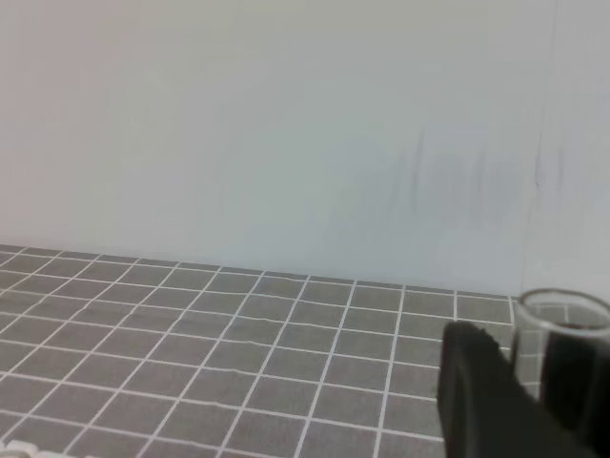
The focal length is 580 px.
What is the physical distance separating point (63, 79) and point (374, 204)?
337 millimetres

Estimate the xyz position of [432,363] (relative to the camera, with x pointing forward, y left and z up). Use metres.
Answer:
(0.462, -0.109, -0.093)

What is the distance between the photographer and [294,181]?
1.868 ft

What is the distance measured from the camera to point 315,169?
0.559 m

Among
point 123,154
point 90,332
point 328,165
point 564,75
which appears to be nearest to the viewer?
point 564,75

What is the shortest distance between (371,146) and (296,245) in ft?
0.428

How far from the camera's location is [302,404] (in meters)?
0.416

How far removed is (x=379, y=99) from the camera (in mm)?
515

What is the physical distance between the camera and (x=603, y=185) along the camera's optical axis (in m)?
0.497

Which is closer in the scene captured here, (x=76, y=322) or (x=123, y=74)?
(x=76, y=322)

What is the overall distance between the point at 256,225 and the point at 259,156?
74mm

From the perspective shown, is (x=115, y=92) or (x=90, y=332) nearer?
(x=90, y=332)

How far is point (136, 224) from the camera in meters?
0.640

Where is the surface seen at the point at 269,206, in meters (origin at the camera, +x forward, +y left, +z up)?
(0.588, 0.026, 0.040)

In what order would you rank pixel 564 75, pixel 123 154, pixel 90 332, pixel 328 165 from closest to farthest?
1. pixel 564 75
2. pixel 90 332
3. pixel 328 165
4. pixel 123 154

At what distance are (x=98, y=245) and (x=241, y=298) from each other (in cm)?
20.6

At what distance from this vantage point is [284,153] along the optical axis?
1.836 feet

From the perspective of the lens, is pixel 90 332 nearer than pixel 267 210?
Yes

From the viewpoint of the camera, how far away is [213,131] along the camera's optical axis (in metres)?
0.570

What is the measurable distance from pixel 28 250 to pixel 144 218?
0.153 metres

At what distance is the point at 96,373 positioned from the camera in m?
0.454

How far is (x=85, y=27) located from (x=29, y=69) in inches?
3.30

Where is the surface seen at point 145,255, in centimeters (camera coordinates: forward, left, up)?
(65.3, 16.8, -1.1)
